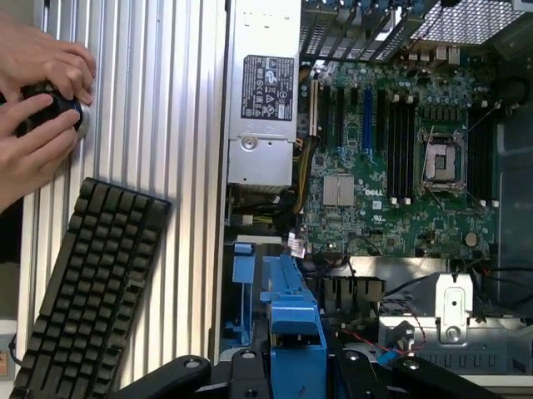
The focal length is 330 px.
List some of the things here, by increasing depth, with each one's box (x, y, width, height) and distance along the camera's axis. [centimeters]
1. black keyboard: [11, 179, 160, 220], 43.8 cm
2. green motherboard: [298, 63, 201, 196], 48.3 cm

